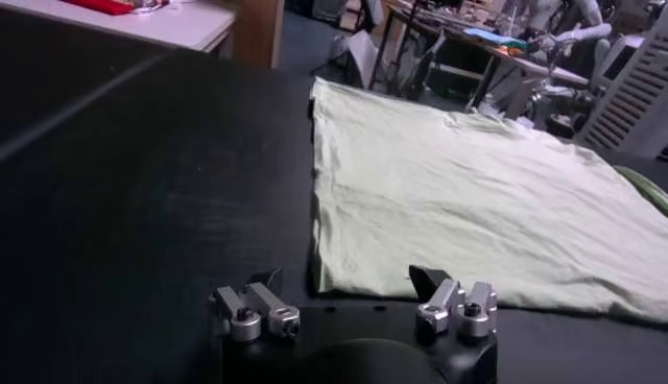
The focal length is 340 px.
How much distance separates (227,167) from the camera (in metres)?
0.341

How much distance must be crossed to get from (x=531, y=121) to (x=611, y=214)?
2.812 meters

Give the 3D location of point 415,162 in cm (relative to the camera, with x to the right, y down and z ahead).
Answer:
(10.6, -4.0, 44.5)

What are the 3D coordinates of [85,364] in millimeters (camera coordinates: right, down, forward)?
(-125, 86, 170)

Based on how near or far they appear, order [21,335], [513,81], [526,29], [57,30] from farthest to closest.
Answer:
[513,81], [526,29], [57,30], [21,335]

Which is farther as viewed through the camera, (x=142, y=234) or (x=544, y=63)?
(x=544, y=63)

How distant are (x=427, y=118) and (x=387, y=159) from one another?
0.207 metres

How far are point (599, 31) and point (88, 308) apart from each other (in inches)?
118.46

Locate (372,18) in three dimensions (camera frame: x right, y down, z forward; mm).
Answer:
(393, -1831, 3576)

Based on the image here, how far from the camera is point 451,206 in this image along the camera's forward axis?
14.49 inches

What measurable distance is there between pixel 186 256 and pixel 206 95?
0.296 metres

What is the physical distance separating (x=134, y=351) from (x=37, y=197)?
0.153m

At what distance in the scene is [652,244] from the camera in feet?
1.380

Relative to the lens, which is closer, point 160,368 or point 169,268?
point 160,368

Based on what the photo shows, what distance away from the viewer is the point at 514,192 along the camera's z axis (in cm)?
44.3

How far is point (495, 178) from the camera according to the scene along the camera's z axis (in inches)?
18.17

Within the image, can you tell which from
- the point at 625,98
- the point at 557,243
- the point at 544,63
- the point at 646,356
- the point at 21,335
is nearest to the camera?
the point at 21,335

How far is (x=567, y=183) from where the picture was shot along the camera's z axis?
1.680ft

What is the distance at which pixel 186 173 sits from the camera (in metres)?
0.316

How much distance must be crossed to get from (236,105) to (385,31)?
2.926m

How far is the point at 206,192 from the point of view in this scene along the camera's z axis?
0.301 metres

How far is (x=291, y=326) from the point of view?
0.155m
